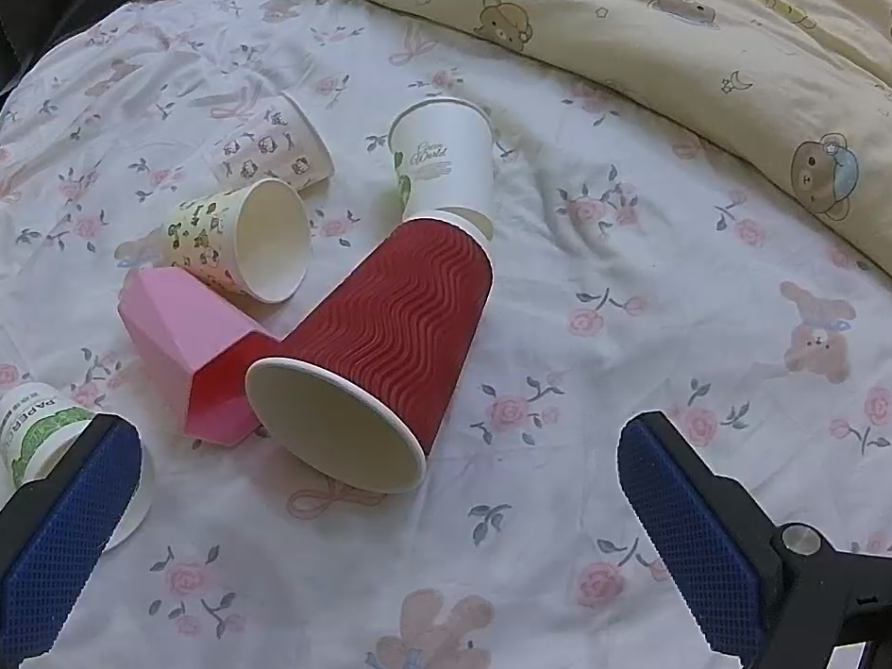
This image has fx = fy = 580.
If paint floods the photo upward from the bottom, does the red cup at <357, 390> stay clear of it longer than the white cup at <441, 142>?

no

Reading the picture downward from its upper edge, which comes last, the white cup at <441, 142> or the red cup at <357, 390>?

the red cup

If a grayscale depth render shows close things white and distant things black, which would be whiter, the red cup at <357, 390> or the white cup at <441, 142>?

the red cup

Would the white cup at <441, 142> need a longer hook than the red cup at <357, 390> to pull it in to the camera?

yes

